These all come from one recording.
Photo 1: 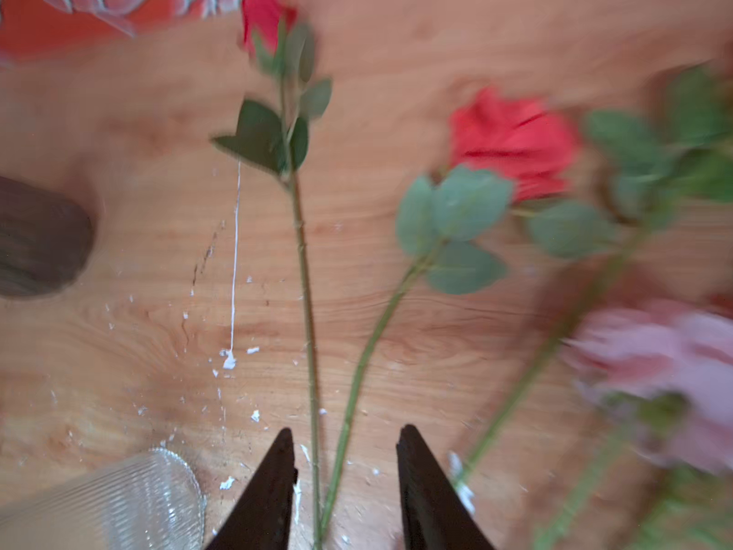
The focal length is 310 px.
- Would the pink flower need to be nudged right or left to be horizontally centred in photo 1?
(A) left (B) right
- A
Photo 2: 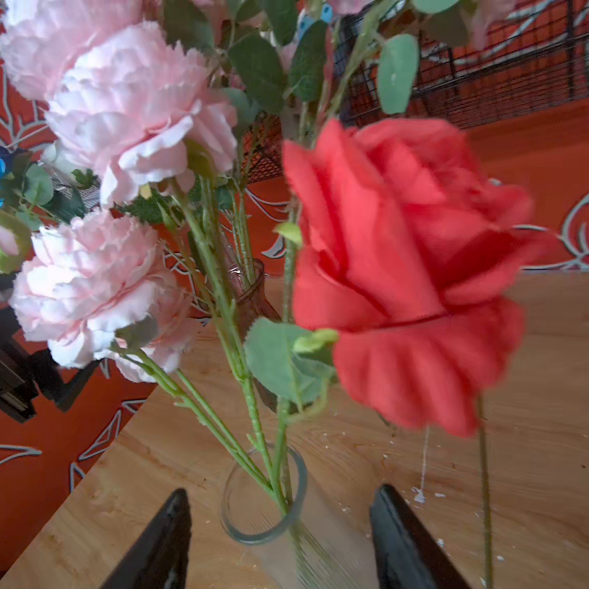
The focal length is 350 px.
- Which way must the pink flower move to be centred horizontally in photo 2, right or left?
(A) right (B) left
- A
